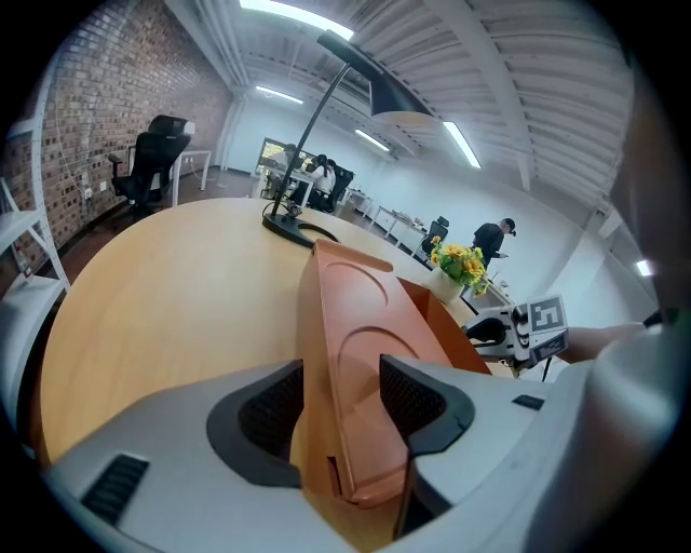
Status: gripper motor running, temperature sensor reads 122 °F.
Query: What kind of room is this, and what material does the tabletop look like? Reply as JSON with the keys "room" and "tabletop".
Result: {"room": "office or workshop", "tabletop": "light wood"}
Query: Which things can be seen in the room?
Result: There is a desk lamp, an orange-brown box, potted flowers, office chairs, desks, shelves, grippers and a few people.
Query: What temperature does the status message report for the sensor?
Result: 122 °F
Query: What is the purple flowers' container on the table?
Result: The flowers are yellow; their pot is white.
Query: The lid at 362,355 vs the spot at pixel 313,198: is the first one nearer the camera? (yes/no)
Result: Yes.
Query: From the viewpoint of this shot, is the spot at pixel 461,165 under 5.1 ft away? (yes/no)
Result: No.
